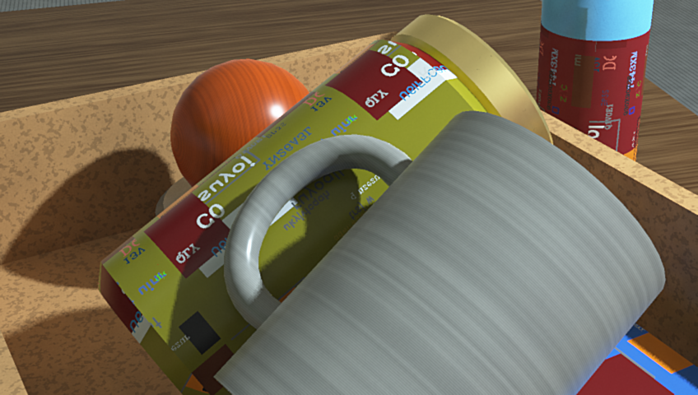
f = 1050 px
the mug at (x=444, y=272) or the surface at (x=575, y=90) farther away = The surface at (x=575, y=90).
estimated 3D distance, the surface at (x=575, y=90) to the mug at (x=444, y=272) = 11.2 inches.
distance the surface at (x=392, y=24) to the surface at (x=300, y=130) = 19.9 inches.
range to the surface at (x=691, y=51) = 117.1 inches.
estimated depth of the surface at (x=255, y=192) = 11.8 inches.
